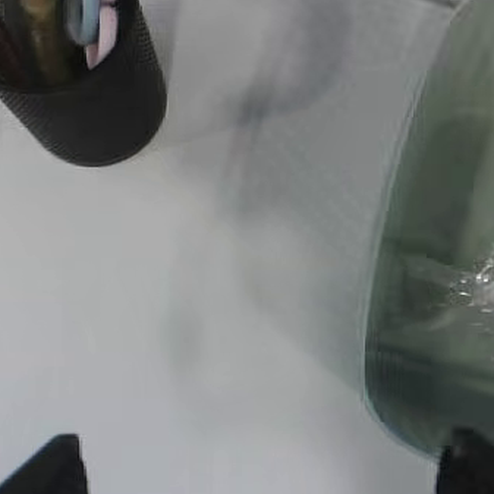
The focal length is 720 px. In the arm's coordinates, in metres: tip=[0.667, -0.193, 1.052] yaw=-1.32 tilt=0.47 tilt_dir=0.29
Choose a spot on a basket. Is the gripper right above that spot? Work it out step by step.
Basket: pixel (409, 343)
Where the gripper would land: (259, 367)
Gap right in the picture: about 0.077 m
Gap up in the picture: about 0.012 m
Picture right, in the arm's axes = (cos(yaw), sin(yaw)) = (cos(-1.32), sin(-1.32)) = (0.248, -0.969)
Picture up, in the arm's axes = (-sin(yaw), cos(yaw)) = (0.969, 0.248)
Move = gap right * picture right + gap up * picture up = 0.077 * (0.248, -0.969) + 0.012 * (0.969, 0.248) = (0.031, -0.072) m
Target = tip + move = (0.667, -0.193) + (0.031, -0.072) = (0.698, -0.265) m
Length of the move = sqrt(0.031^2 + (-0.072)^2) = 0.078 m
Lined up (within 0.02 m)? 0.078 >= 0.02, so no
